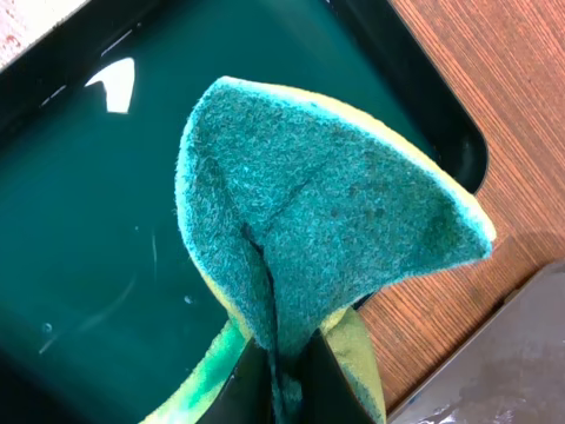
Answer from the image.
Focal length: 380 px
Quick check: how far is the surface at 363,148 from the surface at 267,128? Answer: approx 2.0 cm
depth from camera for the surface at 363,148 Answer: 7.8 cm.
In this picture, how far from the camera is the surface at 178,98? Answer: Estimated at 20.4 cm.
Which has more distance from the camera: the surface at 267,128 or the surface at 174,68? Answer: Looks like the surface at 174,68.
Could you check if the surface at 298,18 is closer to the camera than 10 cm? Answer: nope
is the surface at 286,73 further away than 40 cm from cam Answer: nope
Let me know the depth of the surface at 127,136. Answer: I'd estimate 20.1 cm.
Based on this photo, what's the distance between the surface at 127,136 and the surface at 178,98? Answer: Approximately 3.3 cm.
